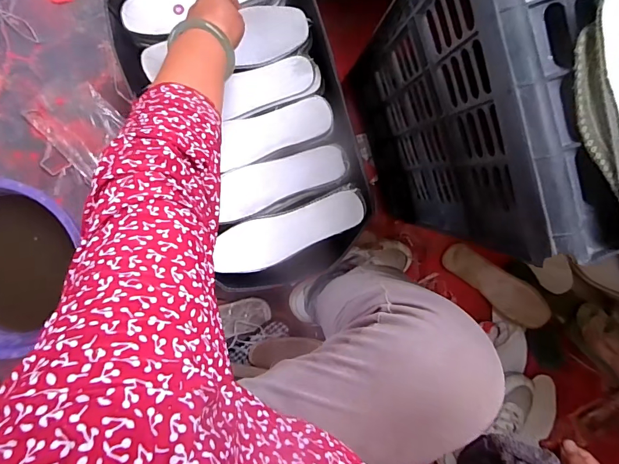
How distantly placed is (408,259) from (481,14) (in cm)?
49.8

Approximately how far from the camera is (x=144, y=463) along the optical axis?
15.3cm

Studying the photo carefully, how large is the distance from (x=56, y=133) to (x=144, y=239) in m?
0.603

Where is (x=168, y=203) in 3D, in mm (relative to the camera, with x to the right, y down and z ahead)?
(-101, -21, 279)

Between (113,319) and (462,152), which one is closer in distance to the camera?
(113,319)

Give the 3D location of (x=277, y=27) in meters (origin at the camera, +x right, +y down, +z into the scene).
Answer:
(-0.045, -0.285, 0.554)

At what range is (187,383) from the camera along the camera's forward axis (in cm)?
20.3

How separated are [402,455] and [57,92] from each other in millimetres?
766

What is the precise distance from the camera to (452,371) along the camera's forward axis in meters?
0.318

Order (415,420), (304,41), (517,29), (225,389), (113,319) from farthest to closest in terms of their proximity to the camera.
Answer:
1. (304,41)
2. (415,420)
3. (517,29)
4. (225,389)
5. (113,319)

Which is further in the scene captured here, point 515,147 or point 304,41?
point 304,41

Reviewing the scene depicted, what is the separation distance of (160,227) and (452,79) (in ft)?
0.996

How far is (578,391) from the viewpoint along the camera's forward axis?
33.03 inches

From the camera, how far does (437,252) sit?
785mm

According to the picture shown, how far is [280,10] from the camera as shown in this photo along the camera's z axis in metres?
0.541

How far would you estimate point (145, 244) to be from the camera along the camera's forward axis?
0.246 m

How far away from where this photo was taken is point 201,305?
0.247 metres

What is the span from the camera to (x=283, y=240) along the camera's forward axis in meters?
0.593

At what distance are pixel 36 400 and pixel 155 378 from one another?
0.048 m

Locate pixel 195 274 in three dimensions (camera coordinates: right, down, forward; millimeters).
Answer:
(-75, 27, 255)

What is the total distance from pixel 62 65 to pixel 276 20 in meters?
0.409

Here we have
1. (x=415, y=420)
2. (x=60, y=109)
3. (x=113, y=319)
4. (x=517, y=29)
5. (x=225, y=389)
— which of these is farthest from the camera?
(x=60, y=109)
